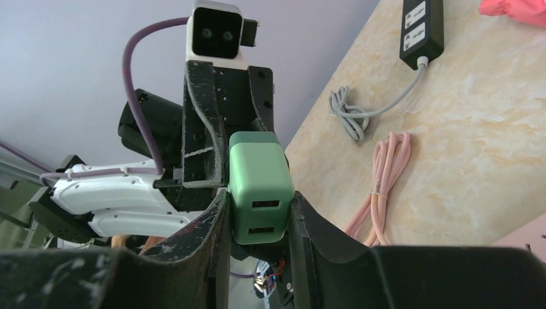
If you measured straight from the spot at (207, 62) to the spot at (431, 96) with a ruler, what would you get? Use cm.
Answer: around 29.4 cm
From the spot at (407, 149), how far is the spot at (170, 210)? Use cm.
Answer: around 33.9 cm
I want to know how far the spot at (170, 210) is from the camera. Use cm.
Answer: around 41.0 cm
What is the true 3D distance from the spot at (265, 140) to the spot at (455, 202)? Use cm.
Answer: around 23.4 cm
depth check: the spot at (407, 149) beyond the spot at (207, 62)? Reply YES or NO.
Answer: YES
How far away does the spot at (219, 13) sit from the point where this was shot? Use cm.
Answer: around 23.1 cm
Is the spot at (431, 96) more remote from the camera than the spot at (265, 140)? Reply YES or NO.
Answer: YES
